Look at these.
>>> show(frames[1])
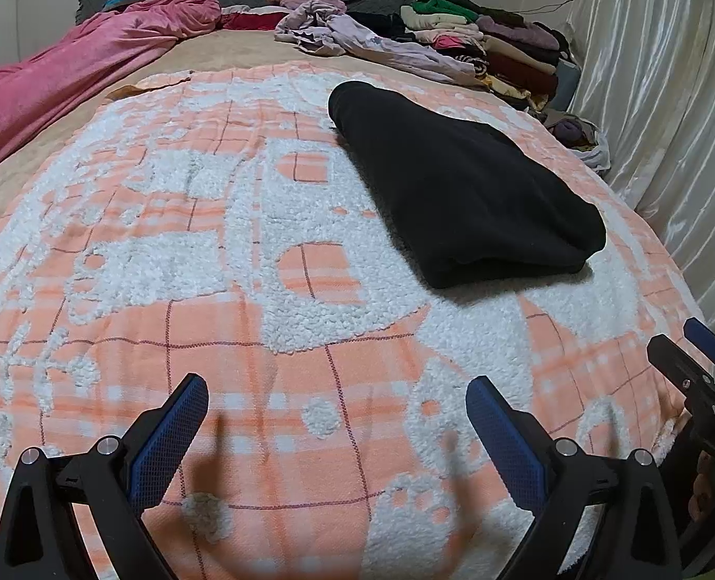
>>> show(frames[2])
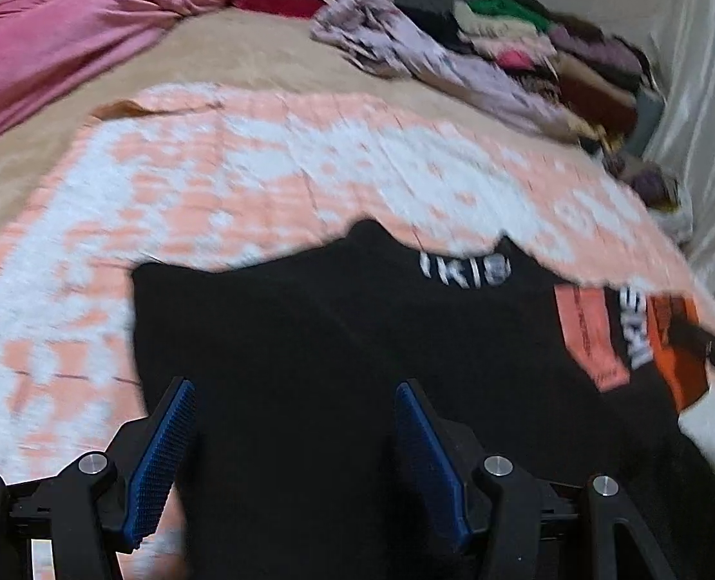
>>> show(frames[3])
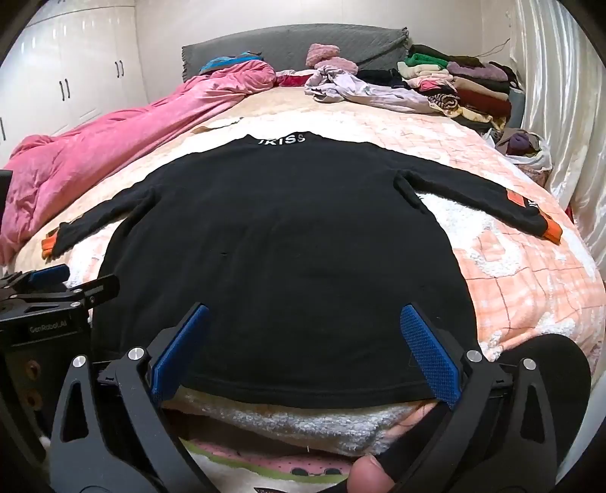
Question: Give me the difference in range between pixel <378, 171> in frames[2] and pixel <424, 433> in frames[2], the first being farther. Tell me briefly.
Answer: Looks like 0.286 meters.

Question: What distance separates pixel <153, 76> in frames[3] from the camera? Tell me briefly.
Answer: Looks like 1.834 meters.

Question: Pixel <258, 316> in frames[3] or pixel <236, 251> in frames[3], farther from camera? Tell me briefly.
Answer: Looks like pixel <236, 251> in frames[3].

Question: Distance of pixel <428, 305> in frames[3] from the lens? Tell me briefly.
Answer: Looks like 0.170 meters.

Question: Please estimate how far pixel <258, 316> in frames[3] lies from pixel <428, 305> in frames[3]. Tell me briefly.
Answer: Roughly 0.142 meters in a straight line.

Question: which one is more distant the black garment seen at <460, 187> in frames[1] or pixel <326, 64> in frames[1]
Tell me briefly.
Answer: Pixel <326, 64> in frames[1], it's more distant.

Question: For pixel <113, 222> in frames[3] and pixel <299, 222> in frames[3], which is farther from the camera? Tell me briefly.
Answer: Pixel <113, 222> in frames[3] is deeper.

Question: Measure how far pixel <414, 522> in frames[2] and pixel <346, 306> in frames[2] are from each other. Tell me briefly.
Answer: Roughly 0.114 meters in a straight line.

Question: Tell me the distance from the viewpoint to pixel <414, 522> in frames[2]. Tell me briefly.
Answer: 0.137 meters or so.

